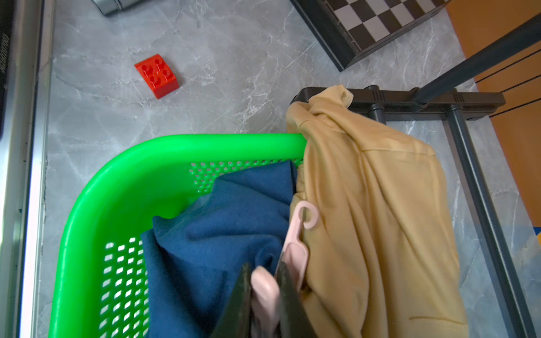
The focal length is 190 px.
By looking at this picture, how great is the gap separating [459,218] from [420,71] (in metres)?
0.250

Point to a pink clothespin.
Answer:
[295,234]

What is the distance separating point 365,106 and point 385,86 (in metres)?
0.101

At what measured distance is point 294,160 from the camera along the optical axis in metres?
0.164

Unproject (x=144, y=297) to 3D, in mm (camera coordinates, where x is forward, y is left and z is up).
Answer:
(160, 102, -104)

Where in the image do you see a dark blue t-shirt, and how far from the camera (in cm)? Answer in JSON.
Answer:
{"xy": [228, 228], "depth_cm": 12.1}

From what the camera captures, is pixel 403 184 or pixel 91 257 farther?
pixel 403 184

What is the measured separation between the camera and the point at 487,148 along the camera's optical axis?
1.159 feet

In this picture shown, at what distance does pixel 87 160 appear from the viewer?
207 millimetres

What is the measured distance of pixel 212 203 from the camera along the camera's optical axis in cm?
14.0

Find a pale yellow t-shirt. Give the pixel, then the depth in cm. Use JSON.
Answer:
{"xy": [380, 205], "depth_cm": 13.0}

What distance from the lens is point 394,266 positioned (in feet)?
0.433

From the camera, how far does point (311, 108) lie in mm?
176

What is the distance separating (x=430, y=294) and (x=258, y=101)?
0.249m

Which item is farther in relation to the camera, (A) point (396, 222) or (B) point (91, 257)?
(A) point (396, 222)

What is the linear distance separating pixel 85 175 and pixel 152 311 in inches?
7.07

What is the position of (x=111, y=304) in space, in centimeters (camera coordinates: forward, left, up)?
(13.1, 10.6, -9.0)

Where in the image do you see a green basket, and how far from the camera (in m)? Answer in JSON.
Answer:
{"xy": [175, 143], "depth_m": 0.136}

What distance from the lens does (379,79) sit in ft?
1.074

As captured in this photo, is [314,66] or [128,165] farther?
[314,66]

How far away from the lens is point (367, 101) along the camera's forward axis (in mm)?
260
